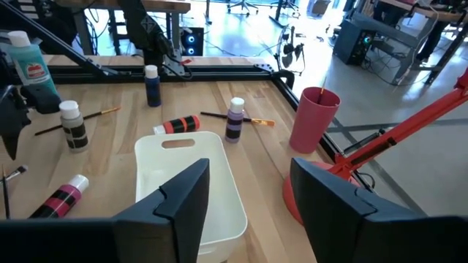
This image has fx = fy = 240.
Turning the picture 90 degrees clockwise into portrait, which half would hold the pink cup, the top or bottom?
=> Bottom
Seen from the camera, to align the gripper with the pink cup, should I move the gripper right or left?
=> Right
